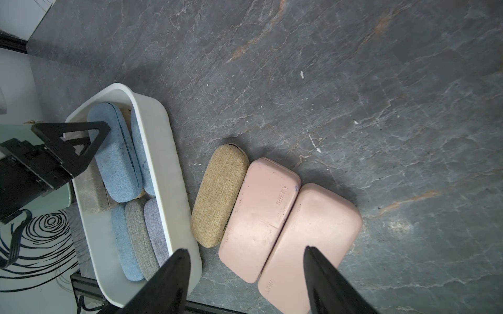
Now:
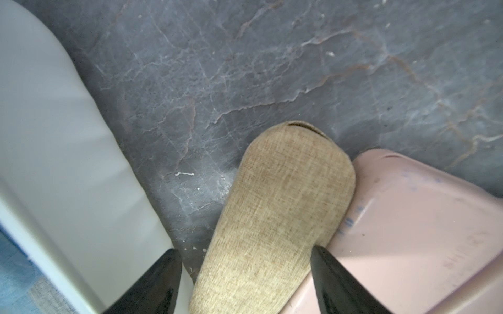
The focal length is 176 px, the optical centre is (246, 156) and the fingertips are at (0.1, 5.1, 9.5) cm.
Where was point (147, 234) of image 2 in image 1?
[178, 185]
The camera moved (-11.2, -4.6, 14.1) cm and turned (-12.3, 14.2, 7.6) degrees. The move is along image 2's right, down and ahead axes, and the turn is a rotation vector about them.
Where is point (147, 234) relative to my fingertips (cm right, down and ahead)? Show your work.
In image 1: (178, 185)
Lens distortion: small
With the camera's turn undone = (178, 185) rotated by (12.3, -14.2, -7.6) degrees = (126, 161)
Parallax in y = 161 - 234 = -73 px
Pixels from centre = 161 - 156 = 5 px
Depth = (focal length * move down - pixels from centre * move ahead) / parallax = (176 * (-4.6) - 5 * 14.1) / (-73) = (-809.6 - 70.5) / (-73) = -880.1 / (-73) = 12.1 cm
Right of the camera ~ -6.8 cm
Down from the camera ~ 5.0 cm
From the fingertips = (right, down, depth) - fingertips = (-6.8, 5.0, 12.1) - (0.1, 5.1, 9.5) = (-6.9, -0.1, 2.6) cm
If I closed now, would that point be between the fingertips? no
